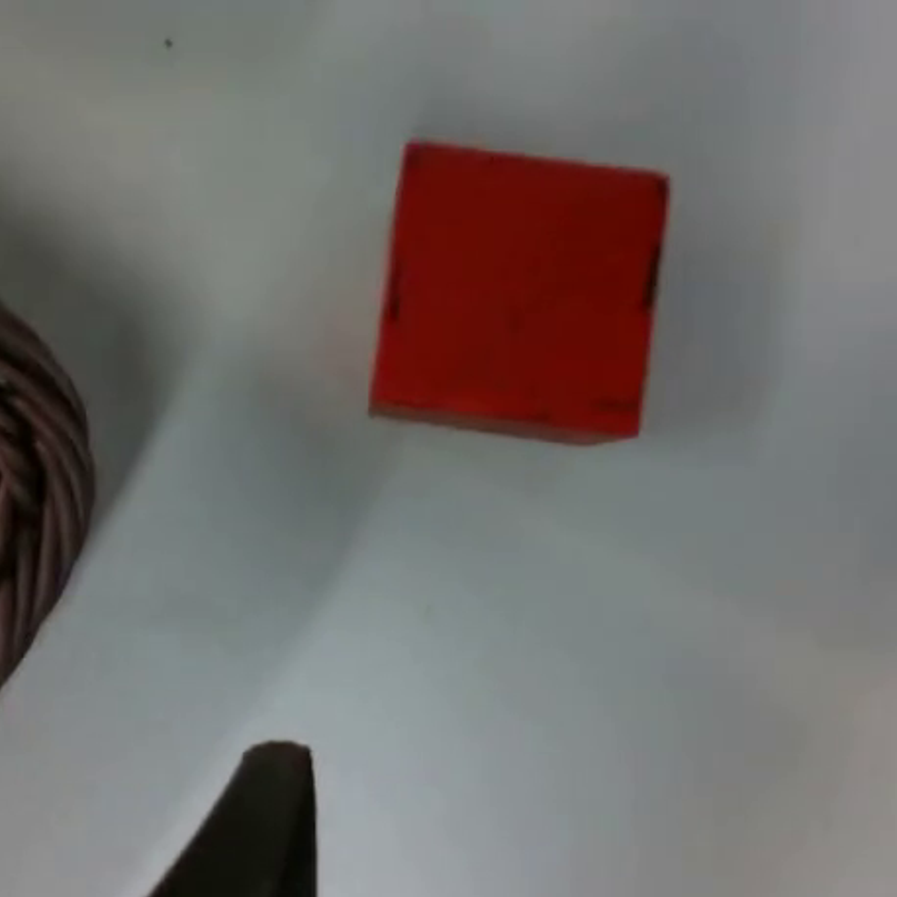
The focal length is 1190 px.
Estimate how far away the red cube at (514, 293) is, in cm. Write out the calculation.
True size ≈ 4.9 cm
Endpoints: (389, 277), (651, 312)
Size in the image = √((651 − 389)² + (312 − 277)²) = 264 px
Distance = focal length × true size / size in the image = 1190 × 4.9 / 264 = 22.1 cm
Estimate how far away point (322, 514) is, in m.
0.268
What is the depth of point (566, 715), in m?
0.268
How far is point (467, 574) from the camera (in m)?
0.268
